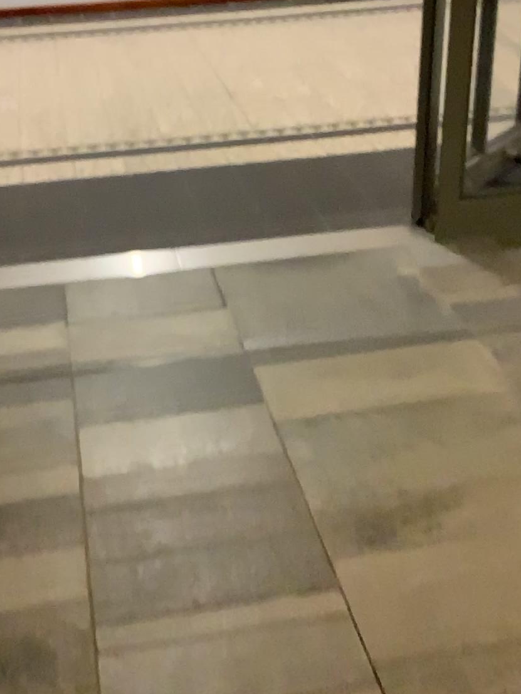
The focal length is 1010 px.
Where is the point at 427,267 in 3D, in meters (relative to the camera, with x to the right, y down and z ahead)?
(0.50, -0.24, 3.05)

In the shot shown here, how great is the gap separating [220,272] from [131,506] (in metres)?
1.12

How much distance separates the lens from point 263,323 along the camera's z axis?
279cm

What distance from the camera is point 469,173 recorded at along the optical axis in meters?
3.45

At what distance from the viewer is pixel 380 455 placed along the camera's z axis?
2.27 m

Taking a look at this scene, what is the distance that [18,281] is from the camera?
303 centimetres

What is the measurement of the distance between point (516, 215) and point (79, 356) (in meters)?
1.48

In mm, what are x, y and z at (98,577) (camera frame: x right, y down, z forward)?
(-307, 432, 1944)

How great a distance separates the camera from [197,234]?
3313 mm

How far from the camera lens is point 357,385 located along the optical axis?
8.27 ft

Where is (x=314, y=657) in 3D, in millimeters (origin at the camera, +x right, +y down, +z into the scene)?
(90, 523, 1786)

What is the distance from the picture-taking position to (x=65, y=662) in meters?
1.77

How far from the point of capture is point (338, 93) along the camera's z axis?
4620 mm

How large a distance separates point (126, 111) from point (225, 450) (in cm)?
256

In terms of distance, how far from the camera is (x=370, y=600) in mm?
1896
